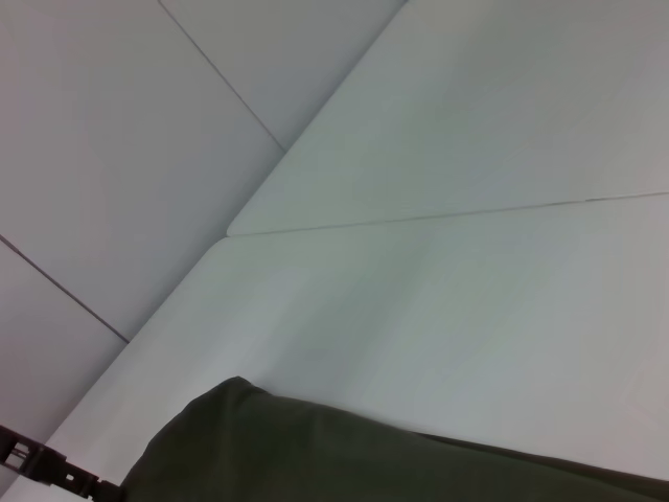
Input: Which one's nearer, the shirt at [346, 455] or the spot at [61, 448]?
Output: the shirt at [346, 455]
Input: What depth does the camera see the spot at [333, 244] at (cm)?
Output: 69.4 centimeters
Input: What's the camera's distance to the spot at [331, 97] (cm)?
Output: 108.4 centimeters
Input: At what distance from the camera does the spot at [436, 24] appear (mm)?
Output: 1005 millimeters
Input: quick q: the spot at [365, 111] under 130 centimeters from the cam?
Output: yes
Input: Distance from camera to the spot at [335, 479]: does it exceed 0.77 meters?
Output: no
